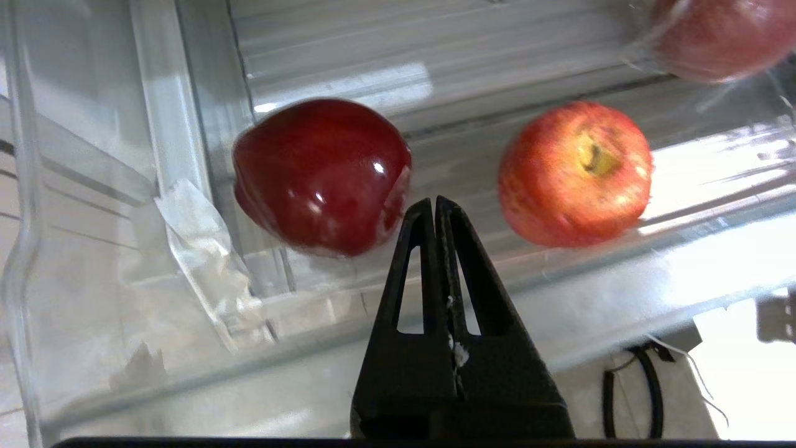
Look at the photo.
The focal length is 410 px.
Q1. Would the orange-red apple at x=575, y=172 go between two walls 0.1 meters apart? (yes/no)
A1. Yes

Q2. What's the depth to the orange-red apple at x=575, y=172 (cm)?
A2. 18.6

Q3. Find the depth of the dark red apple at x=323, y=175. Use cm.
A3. 17.7

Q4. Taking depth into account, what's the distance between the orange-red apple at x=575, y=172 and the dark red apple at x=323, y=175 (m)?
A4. 0.114

